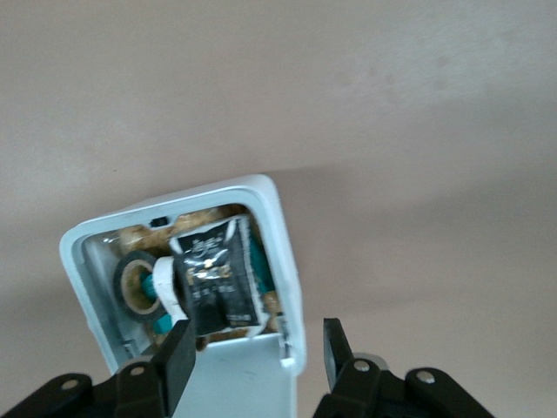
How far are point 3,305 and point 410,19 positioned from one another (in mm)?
512

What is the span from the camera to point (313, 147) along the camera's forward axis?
323mm

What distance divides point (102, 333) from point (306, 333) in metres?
0.208

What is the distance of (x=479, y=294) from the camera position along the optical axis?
0.350m

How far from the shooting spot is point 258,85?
0.312m

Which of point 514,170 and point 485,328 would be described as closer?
point 514,170

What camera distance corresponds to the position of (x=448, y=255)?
34.1cm

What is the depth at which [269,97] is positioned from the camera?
31.4 cm

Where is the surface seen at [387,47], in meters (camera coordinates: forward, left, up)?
(0.299, -0.096, 0.146)

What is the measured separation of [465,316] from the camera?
0.356 m

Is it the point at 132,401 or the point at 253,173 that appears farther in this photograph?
the point at 253,173

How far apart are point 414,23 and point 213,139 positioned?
20.9cm

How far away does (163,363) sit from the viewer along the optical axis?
0.119 meters

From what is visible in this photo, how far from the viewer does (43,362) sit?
388 millimetres

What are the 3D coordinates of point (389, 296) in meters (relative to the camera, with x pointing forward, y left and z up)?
(0.355, -0.115, -0.091)

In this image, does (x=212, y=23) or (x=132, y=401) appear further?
(x=212, y=23)

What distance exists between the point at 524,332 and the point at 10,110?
0.575 m

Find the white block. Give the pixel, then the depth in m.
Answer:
(166, 288), 0.236 m
